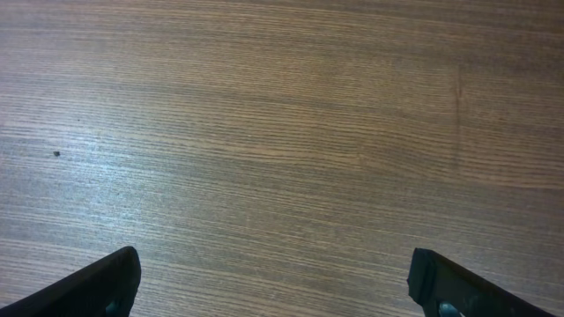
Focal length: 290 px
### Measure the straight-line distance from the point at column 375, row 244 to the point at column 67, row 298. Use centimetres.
18.5cm.

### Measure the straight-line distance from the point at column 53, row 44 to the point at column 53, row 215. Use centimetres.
16.2cm.

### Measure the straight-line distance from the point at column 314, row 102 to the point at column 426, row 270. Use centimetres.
17.0cm.

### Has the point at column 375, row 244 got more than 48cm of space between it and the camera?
No.

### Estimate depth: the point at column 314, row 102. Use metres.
0.237m.

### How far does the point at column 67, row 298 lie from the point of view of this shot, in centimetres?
6.3cm.

